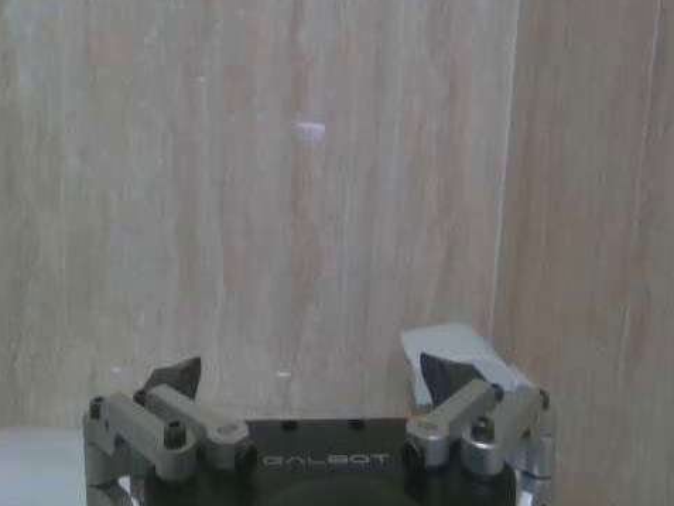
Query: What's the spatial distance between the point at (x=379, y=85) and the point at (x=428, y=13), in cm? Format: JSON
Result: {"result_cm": 10.6}
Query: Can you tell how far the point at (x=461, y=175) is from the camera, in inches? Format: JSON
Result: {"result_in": 25.8}
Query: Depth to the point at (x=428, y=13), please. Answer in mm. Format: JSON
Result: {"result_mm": 644}
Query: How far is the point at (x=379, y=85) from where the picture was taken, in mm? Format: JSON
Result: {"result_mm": 633}
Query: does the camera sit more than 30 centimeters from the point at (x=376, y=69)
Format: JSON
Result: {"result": true}
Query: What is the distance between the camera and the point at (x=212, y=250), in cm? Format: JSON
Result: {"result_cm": 62.5}
